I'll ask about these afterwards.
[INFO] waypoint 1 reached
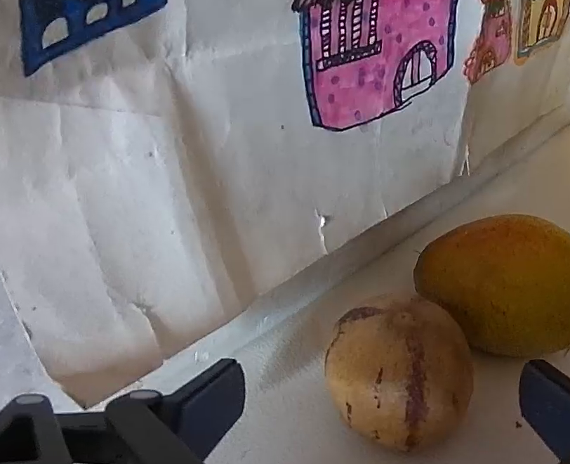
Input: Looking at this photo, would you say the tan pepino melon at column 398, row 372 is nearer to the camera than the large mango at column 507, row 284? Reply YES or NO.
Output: YES
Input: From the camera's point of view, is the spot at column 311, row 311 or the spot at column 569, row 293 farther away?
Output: The spot at column 311, row 311 is the farther one.
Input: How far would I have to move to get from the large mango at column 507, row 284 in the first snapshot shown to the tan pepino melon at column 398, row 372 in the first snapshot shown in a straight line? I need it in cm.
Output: ~5.3 cm
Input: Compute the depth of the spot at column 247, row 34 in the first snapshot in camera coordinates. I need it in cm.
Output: Depth: 12.9 cm.
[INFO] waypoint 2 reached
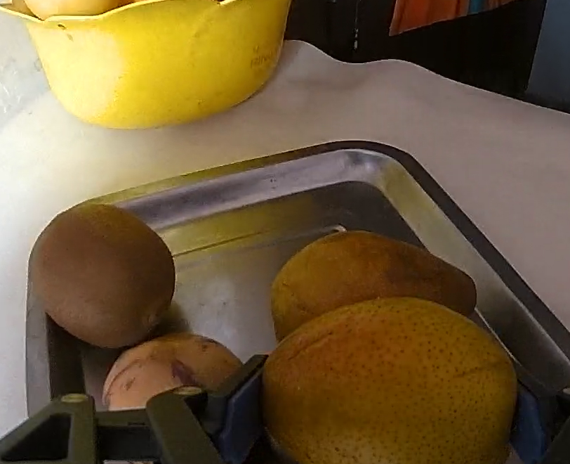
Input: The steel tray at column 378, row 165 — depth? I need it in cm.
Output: Maybe 27.8 cm.
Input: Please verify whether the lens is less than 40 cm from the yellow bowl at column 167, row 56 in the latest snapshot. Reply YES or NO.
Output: YES
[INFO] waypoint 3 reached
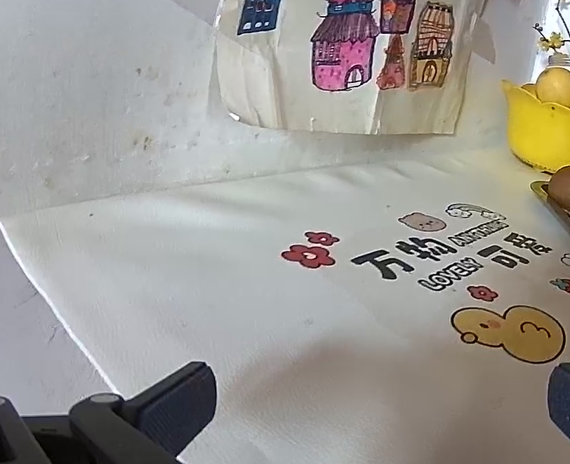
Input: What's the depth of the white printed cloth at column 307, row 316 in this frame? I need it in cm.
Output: About 24.8 cm from the camera.
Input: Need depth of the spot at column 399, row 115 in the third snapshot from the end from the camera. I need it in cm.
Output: The camera is 18.4 cm from the spot at column 399, row 115 in the third snapshot from the end.
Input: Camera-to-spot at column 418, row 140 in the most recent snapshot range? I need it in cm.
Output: Estimated at 57.8 cm.
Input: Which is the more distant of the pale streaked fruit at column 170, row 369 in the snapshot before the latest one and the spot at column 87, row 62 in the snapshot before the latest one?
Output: The spot at column 87, row 62 in the snapshot before the latest one, it's more distant.
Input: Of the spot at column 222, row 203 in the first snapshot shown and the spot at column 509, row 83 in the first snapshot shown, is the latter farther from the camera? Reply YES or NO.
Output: YES
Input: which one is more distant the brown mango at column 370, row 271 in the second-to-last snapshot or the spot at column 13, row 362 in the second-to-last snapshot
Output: The spot at column 13, row 362 in the second-to-last snapshot is further away.
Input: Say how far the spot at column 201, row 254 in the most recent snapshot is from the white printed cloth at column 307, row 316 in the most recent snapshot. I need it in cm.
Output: About 7.9 cm.
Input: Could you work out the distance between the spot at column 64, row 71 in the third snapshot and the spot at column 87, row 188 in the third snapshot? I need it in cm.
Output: It comes to 8.2 cm.
